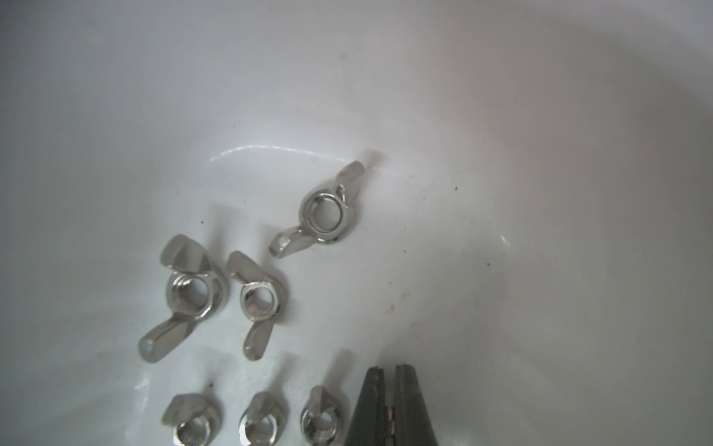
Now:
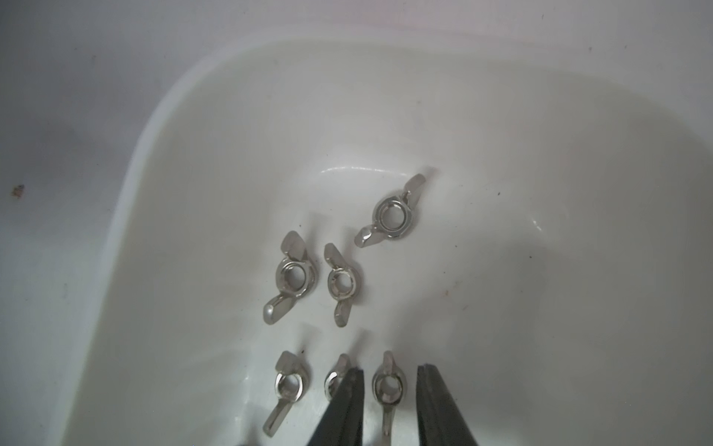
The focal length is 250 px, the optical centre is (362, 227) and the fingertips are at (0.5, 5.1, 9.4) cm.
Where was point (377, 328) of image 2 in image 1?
[307, 352]
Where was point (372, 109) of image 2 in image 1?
[291, 66]
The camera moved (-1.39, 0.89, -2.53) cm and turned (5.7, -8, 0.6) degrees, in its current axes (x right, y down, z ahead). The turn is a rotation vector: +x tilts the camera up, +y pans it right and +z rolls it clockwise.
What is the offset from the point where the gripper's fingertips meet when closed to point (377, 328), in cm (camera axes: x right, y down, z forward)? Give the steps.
Match in image 1: (307, 352)
Lens distortion: small
Corrected for the turn = (307, 352) rotated by (-5.7, 8, -0.6) degrees = (342, 382)
Disparity in y = 382 - 328 = 54 px
Pixels from centre = 382 - 227 = 155 px
Depth = (focal length · move down - pixels from centre · move ahead) / disparity = (250 · 0.89 - 155 · (-2.53)) / 54 = (222.5 - (-392.15)) / 54 = 614.65 / 54 = 11.4 cm
Right of the camera ≈ 0.7 cm
Down from the camera ≈ 4.3 cm
From the fingertips = (right, down, depth) - fingertips = (0.7, 4.3, 11.4) - (0.5, 5.1, 9.4) = (0.2, -0.8, 2.0) cm
Between the fingers? no
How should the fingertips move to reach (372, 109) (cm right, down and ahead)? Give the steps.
Match in image 1: (291, 66)
Lens distortion: small
Corrected for the turn = (291, 66) rotated by (-5.7, 8, -0.6) degrees = (329, 104)
Disparity in x = 329 - 372 = -43 px
Pixels from centre = 329 - 362 = -33 px
Depth = (focal length · move right - pixels from centre · move ahead) / disparity = (250 · (-1.39) - (-33) · (-2.53)) / (-43) = (-347.5 - 83.49) / (-43) = -430.99 / (-43) = 10.0 cm
Right of the camera ≈ 0.4 cm
Down from the camera ≈ -4.4 cm
From the fingertips = (right, down, depth) - fingertips = (0.4, -4.4, 10.0) - (0.5, 5.1, 9.4) = (-0.1, -9.5, 0.6) cm
Between the fingers? no
